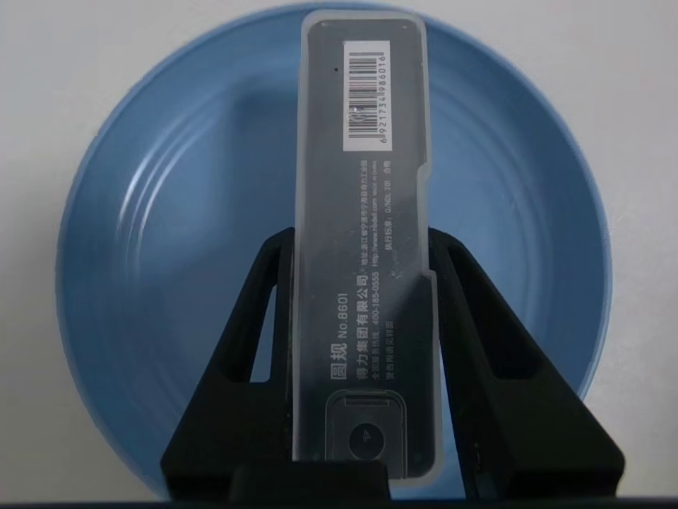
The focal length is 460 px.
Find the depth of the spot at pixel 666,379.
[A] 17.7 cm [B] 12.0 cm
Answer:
[A]
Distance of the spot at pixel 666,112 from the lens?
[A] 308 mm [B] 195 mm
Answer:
[B]
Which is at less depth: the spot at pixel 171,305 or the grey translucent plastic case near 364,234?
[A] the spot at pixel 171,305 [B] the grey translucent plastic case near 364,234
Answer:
[B]
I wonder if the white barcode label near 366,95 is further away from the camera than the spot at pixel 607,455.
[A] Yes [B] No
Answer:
[A]
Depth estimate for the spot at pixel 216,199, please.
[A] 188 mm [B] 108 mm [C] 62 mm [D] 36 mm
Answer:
[A]
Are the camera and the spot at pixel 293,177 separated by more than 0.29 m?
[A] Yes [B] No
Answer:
[B]
